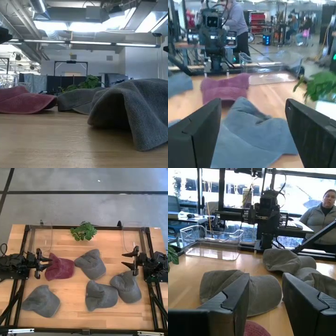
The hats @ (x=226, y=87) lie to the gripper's left.
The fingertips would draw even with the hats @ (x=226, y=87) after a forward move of 35.9 centimeters.
